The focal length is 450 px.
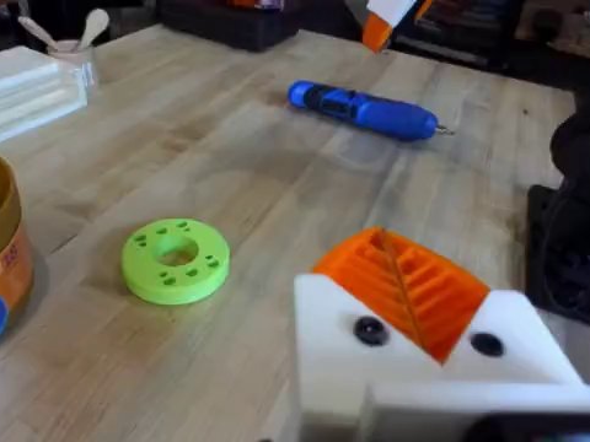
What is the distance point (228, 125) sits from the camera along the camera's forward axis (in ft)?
1.921

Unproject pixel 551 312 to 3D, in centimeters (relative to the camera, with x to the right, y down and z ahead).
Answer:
(21.5, 7.7, 38.8)

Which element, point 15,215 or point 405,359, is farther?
point 15,215

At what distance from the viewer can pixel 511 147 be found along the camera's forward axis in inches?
24.55

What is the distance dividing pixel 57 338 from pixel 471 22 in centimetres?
166.6

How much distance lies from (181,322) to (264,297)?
6.9cm

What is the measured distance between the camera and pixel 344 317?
0.391ft

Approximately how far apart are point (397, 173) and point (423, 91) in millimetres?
278

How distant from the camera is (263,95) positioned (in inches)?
26.57

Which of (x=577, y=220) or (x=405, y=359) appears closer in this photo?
(x=405, y=359)

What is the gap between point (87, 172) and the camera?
470 mm

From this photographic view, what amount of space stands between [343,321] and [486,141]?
0.587 meters

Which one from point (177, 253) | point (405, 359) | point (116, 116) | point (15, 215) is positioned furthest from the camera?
point (116, 116)

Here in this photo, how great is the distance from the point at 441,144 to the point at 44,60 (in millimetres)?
530

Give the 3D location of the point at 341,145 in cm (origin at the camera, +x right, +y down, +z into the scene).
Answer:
(5.8, -9.7, 57.7)

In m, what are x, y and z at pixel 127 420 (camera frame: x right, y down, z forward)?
(-0.104, 0.124, 0.271)

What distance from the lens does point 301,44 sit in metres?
0.874

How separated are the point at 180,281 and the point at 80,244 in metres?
0.115

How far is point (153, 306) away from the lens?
341mm

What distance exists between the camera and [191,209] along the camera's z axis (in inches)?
17.36

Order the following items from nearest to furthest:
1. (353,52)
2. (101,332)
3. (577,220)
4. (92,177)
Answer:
1. (101,332)
2. (577,220)
3. (92,177)
4. (353,52)

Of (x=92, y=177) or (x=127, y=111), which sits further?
(x=127, y=111)

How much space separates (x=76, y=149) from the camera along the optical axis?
0.502 metres
